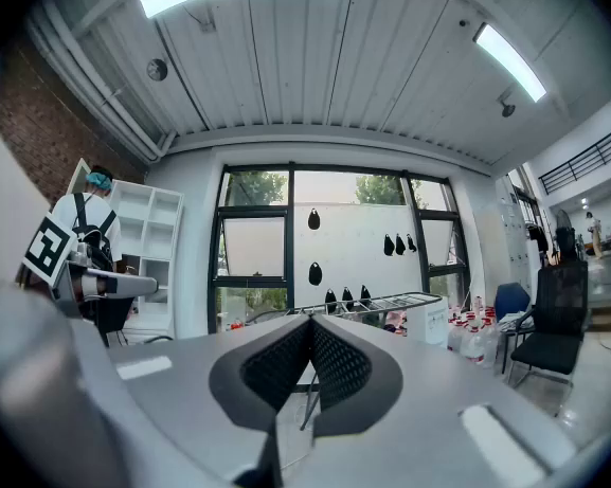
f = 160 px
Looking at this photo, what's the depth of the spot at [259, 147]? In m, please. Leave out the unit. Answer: 1.69
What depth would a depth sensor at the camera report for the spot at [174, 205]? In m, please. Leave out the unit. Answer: 1.35
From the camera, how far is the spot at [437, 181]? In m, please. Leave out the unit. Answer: 2.03
